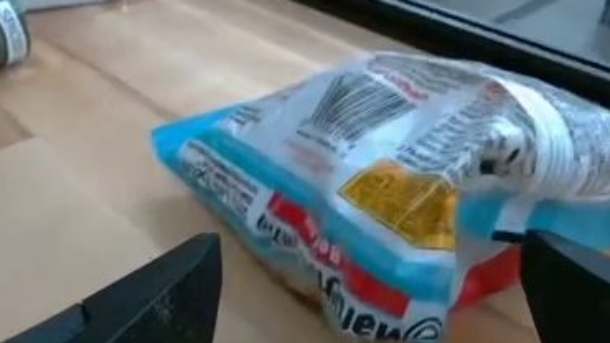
I need to know: is the snack bag at pixel column 470, row 198 over 26 centimeters from the camera? (yes/no)
Answer:
No.
Along the viewing direction, how far away is the spot at pixel column 203, row 165, in centimeters?
Answer:
Maybe 17.3 centimeters.
Tell me the distance between the camera and the spot at pixel column 449, row 276. (in centimeters)
Answer:
The camera is 10.3 centimeters from the spot at pixel column 449, row 276.
the depth at the spot at pixel column 366, row 226, in centimeters?
Answer:
11.0 centimeters from the camera.
Is the spot at pixel column 246, row 333 or is the spot at pixel column 83, row 337 the farther one from the camera?
Answer:
The spot at pixel column 246, row 333 is deeper.
Which of these is closer to the viewer: the spot at pixel column 338, row 238 or the spot at pixel column 88, row 244?
Answer:
The spot at pixel column 338, row 238, it seems.
